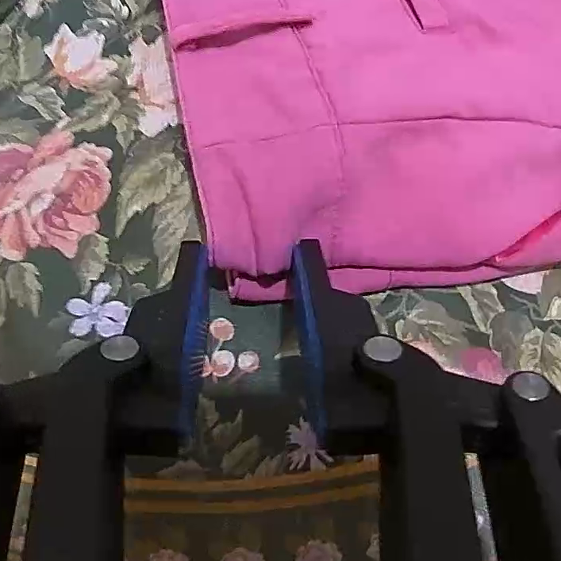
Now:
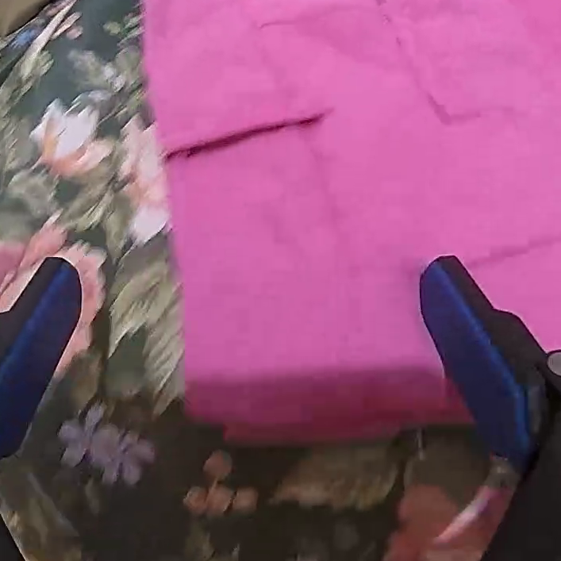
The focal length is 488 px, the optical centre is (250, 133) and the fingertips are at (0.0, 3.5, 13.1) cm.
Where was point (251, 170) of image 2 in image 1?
[252, 59]
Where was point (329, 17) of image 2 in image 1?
out of view
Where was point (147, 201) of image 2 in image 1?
[153, 104]
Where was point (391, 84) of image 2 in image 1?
[377, 0]
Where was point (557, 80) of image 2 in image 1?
[522, 23]
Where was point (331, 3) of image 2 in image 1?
out of view
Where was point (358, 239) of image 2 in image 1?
[346, 115]
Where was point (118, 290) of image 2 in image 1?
[126, 177]
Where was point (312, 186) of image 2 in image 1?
[305, 74]
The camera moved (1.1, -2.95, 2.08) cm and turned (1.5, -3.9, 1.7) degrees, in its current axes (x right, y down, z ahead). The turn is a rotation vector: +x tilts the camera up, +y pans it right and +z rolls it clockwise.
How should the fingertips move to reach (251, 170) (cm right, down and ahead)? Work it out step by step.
Same point in image 1: (252, 59)
Lens distortion: small
Corrected for the turn = (252, 59) rotated by (-1.5, 3.9, -1.7) degrees = (283, 71)
Parallax in y = 71 − 170 = -99 px
Pixels from centre = 71 − 133 = -62 px
Depth = (focal length × move down − pixels from centre × move ahead) / parallax = (488 × (-2.95) − (-62) × 2.08) / (-99) = (-1439.6 − (-128.96)) / (-99) = -1310.64 / (-99) = 13.2 cm
Right of the camera = (x − centre x) × depth / focal length = (251 − 250) × 13.2 / 488 = 0.0 cm
Down from the camera = (y − centre y) × depth / focal length = (170 − 133) × 13.2 / 488 = 1.0 cm
From the fingertips = (right, down, depth) − fingertips = (0.0, 1.0, 13.2) − (0.0, 3.5, 13.1) = (0.0, -2.5, 0.1) cm
Between the fingers? no
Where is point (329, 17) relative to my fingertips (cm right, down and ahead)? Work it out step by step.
Same point in image 1: out of view, so can't triangulate
Depth by eye ≈ 19.0 cm
Right of the camera = (x − centre x) × depth / focal length = (329 − 250) × 19.0 / 488 = 3.1 cm
Down from the camera = (y − centre y) × depth / focal length = (17 − 133) × 19.0 / 488 = -4.5 cm
From the fingertips = (right, down, depth) − fingertips = (3.1, -4.5, 19.0) − (0.0, 3.5, 13.1) = (3.1, -8.0, 5.9) cm
Between the fingers? no
